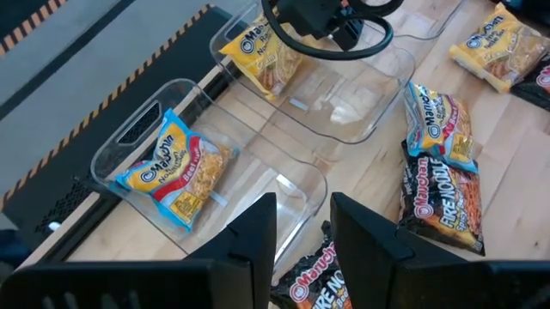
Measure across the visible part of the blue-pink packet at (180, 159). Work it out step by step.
Actual span ≈ 11.2 cm
Endpoints: (155, 200), (197, 133)
Apparent span = √((197 − 155)² + (200 − 133)²) = 79 px
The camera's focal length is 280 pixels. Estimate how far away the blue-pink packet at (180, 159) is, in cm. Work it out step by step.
Distance = focal length × actual span / apparent span = 280 × 11.2 / 79 = 39.7 cm
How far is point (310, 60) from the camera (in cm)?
50.6
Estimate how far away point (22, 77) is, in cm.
137.8
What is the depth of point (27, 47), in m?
1.427
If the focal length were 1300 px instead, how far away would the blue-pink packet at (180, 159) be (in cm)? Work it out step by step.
Distance = focal length × actual span / apparent span = 1300 × 11.2 / 79 = 184.3 cm
